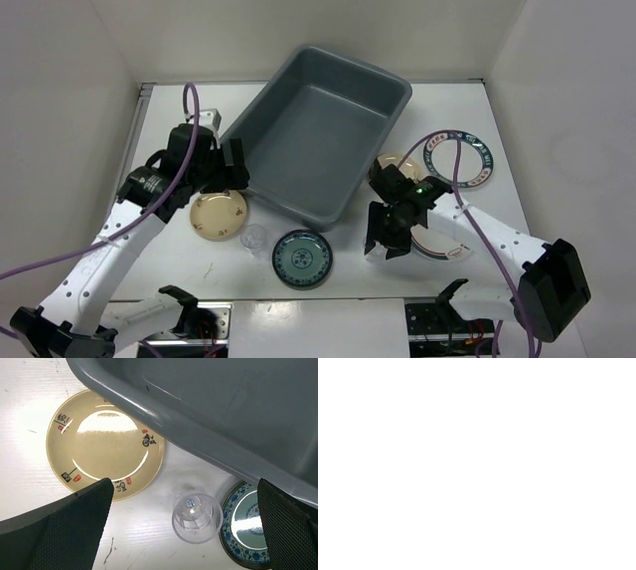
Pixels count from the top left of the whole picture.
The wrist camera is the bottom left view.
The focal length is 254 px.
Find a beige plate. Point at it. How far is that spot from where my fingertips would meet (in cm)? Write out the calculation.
Where the fingertips would meet: at (183, 482), depth ~ 14.9 cm
Beige plate: at (104, 444), depth ~ 34.2 cm
Ahead = object depth - fingertip depth = 34.2 - 14.9 = 19.3 cm
Right of the fingertips ~ -11.5 cm
Down from the fingertips ~ -3.0 cm
Total distance = sqrt(ahead**2 + right**2 + down**2) = sqrt(19.3**2 + (-11.5)**2 + (-3.0)**2) = 22.7 cm
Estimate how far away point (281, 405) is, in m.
0.384
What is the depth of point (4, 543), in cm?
6.4
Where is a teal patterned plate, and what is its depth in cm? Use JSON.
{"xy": [248, 523], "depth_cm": 39.3}
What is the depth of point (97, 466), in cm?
34.3
